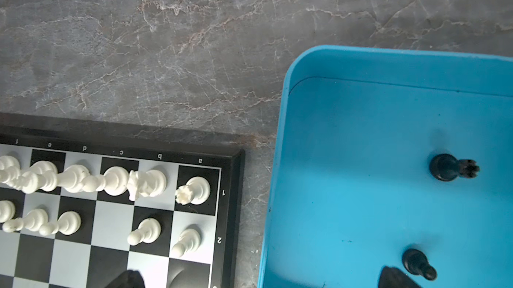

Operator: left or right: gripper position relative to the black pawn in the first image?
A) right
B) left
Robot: B) left
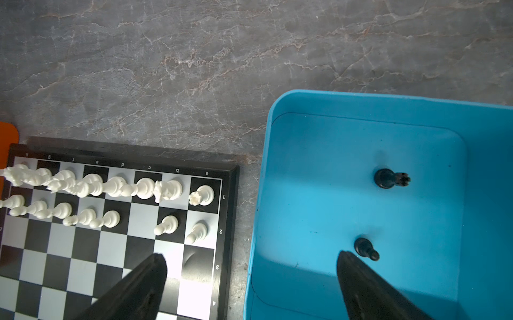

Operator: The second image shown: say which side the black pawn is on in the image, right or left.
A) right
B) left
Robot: A) right
